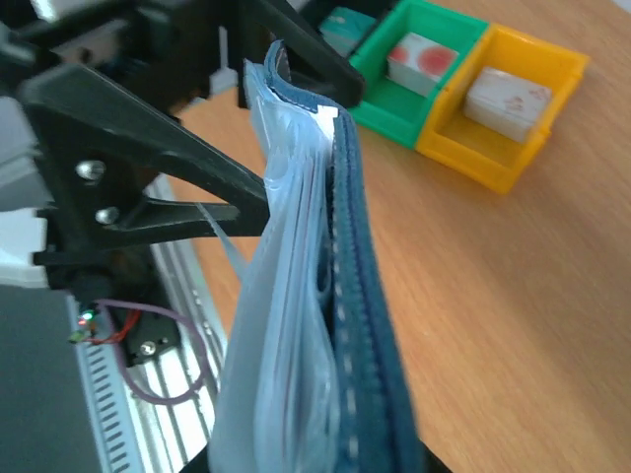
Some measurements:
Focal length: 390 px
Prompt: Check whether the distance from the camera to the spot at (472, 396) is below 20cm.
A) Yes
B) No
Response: B

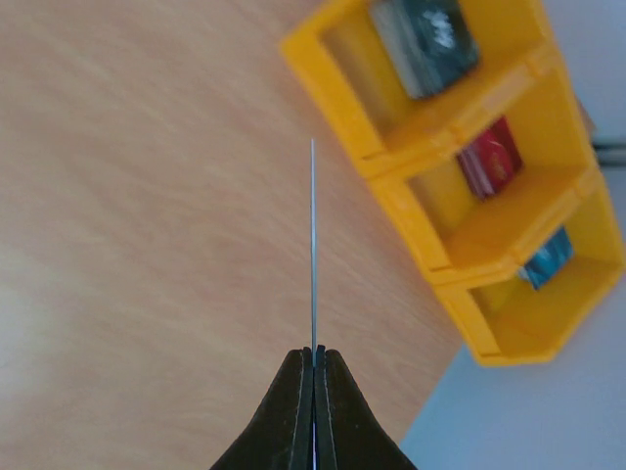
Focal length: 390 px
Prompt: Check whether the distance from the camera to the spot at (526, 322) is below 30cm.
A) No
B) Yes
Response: A

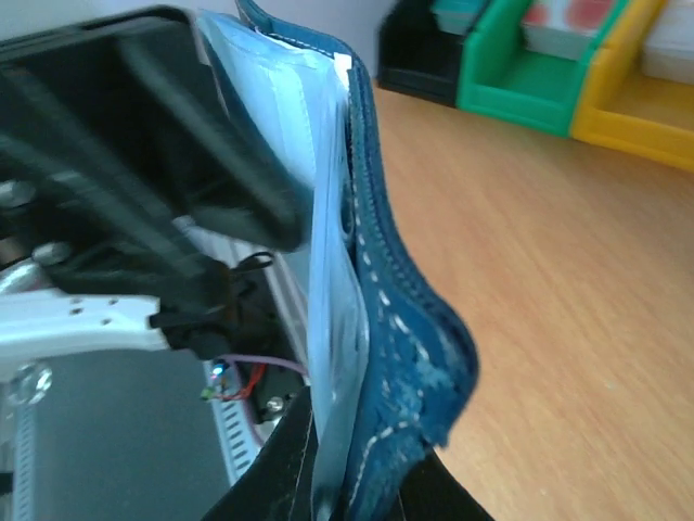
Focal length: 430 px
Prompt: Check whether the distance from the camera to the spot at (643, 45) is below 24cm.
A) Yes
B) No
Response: B

